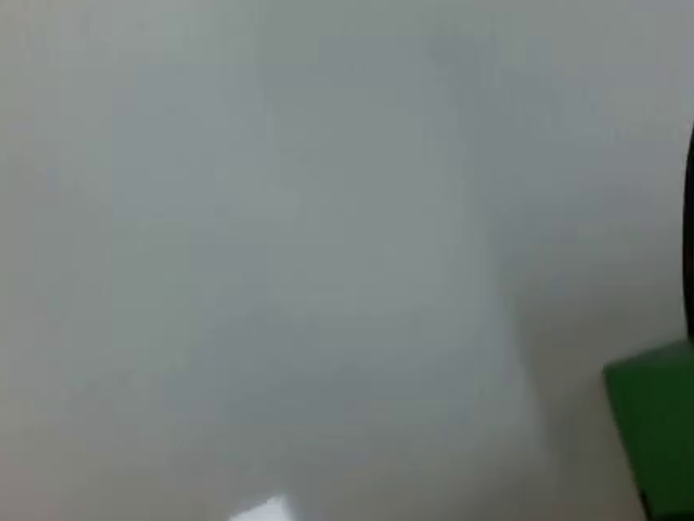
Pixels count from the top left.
**How far into the scene is the spot at pixel <167, 400>, counting from the camera, in inches?**
4.9 inches

**Say whether the spot at pixel <512, 216> is located less than 14 inches from the camera that shot this.**
yes

**If you measured from the camera, would the spot at pixel <343, 36> or the spot at pixel <36, 308> be closer?**
the spot at pixel <36, 308>

**So how far away from us is the spot at pixel <499, 440> in this picture, in inches?**
5.5 inches

**How far off is the spot at pixel <167, 400> from the spot at pixel <499, 440>, in inches?**
1.9 inches

**Estimate depth: the spot at pixel <403, 93>. [inches]**
5.8 inches

